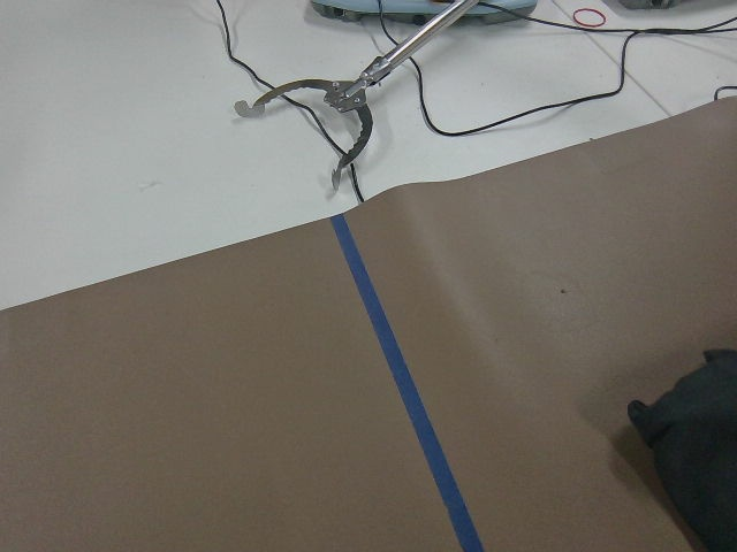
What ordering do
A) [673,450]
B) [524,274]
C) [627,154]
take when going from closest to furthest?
[673,450] < [524,274] < [627,154]

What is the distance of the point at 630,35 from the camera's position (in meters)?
0.68

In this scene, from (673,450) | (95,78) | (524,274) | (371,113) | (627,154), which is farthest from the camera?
(95,78)

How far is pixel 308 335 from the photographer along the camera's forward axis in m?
0.34

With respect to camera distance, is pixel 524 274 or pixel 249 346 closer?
pixel 249 346

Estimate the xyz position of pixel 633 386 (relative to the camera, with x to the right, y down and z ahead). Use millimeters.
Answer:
(155, 63, 313)

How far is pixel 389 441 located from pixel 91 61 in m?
0.65

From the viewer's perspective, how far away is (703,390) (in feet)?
0.94

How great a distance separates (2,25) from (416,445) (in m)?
0.82

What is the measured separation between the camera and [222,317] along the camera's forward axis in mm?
349

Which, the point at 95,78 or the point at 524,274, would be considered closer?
the point at 524,274

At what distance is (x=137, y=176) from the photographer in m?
0.56

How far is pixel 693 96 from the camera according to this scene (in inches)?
23.98

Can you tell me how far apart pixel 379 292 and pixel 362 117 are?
287 millimetres

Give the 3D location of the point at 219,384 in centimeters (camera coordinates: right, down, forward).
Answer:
(-9.1, 6.4, 32.4)

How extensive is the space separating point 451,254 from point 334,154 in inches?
10.01

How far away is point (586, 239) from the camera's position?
1.221 ft

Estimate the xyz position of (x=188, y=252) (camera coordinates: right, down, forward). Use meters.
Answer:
(-0.171, -0.025, 0.506)

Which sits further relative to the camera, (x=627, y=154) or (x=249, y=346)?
(x=627, y=154)

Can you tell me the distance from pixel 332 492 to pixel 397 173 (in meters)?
0.35

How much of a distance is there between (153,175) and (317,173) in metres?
0.17

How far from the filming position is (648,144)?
0.42m

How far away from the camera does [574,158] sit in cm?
41.5
